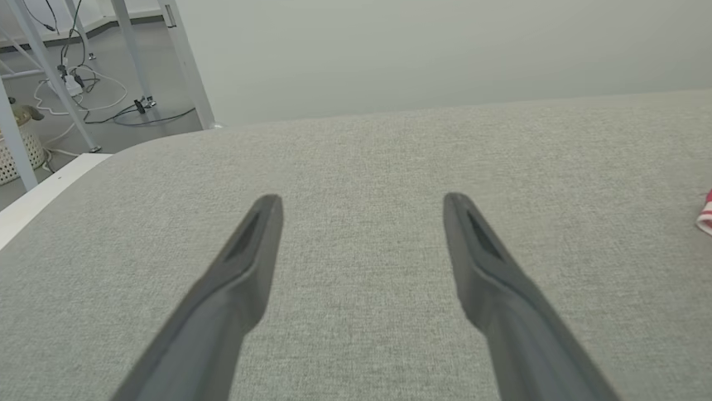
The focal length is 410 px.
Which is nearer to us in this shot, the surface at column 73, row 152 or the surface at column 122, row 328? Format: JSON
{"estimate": "surface at column 122, row 328"}
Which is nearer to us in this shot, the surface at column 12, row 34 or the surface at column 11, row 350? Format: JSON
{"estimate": "surface at column 11, row 350"}
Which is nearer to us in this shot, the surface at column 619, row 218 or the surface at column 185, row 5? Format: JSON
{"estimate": "surface at column 619, row 218"}
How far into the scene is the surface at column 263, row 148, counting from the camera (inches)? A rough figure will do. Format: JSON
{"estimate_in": 16}
